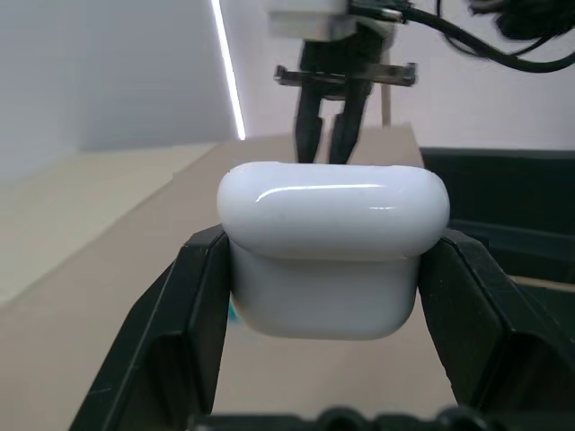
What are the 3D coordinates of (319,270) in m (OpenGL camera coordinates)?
(0.007, -0.013, -0.086)

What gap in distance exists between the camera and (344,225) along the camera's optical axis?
2.90 inches

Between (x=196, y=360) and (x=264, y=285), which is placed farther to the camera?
(x=264, y=285)

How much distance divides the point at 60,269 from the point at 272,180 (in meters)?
0.379

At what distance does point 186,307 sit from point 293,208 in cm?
2.8

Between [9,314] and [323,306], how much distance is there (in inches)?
13.32

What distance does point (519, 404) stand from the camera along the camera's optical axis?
61 millimetres

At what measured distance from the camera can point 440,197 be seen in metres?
0.073

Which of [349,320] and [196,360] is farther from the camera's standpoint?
[349,320]

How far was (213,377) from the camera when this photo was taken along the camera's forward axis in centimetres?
7.3

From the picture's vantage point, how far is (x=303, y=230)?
0.074 m

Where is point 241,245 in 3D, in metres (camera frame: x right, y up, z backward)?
(-0.010, -0.006, -0.078)

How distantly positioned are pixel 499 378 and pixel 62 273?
39.9 cm

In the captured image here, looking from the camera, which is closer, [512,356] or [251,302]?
[512,356]

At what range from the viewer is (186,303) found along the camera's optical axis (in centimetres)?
6.5

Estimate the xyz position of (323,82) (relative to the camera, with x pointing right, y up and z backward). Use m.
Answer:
(0.022, 0.085, -0.224)

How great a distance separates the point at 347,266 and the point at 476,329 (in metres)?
0.031

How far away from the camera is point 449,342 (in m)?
0.075

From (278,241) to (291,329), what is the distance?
0.091 ft

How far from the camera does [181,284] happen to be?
69mm

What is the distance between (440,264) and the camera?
0.080 m
